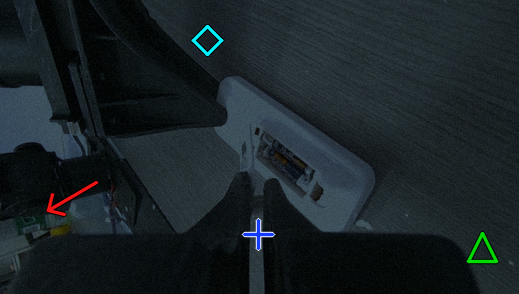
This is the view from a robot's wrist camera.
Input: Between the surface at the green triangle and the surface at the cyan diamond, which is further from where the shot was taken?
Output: surface at the cyan diamond
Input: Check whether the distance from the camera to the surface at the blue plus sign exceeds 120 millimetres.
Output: No.
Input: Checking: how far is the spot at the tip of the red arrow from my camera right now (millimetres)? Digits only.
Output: 407
